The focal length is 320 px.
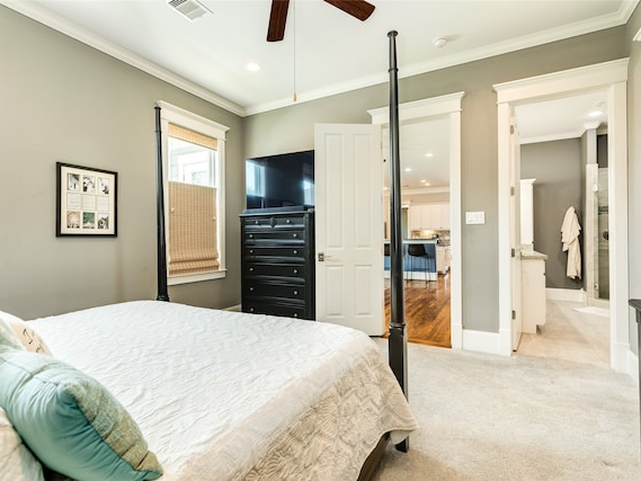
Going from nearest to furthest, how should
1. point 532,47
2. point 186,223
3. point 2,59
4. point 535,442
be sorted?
point 535,442 → point 2,59 → point 532,47 → point 186,223

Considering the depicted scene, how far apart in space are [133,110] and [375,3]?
7.66 ft

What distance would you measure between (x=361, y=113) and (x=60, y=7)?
2677 mm

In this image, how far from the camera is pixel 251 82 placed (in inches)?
139

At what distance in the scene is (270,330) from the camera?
4.77 ft

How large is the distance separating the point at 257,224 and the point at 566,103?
13.3 ft

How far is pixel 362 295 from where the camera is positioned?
3.30 meters

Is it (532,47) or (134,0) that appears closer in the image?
(134,0)

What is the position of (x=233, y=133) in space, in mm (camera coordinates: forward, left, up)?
(4158, 1146, 1412)

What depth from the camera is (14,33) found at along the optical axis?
7.32ft

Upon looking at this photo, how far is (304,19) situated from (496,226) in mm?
2411

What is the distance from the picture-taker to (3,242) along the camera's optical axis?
2.17 meters

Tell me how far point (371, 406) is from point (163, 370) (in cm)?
79

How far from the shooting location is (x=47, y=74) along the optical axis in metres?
2.40

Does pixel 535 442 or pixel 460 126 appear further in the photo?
pixel 460 126

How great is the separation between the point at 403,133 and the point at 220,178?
118 inches

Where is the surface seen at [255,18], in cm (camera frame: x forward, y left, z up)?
(248, 52, 175)

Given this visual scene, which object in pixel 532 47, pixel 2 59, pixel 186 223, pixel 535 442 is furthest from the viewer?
pixel 186 223

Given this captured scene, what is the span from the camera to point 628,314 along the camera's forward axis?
96.8 inches

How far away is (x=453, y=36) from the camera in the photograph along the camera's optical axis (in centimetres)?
273

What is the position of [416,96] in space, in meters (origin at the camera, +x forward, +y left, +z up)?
(3.20, -0.97, 1.46)

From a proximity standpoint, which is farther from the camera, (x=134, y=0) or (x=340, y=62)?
(x=340, y=62)

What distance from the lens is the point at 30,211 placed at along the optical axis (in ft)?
7.52
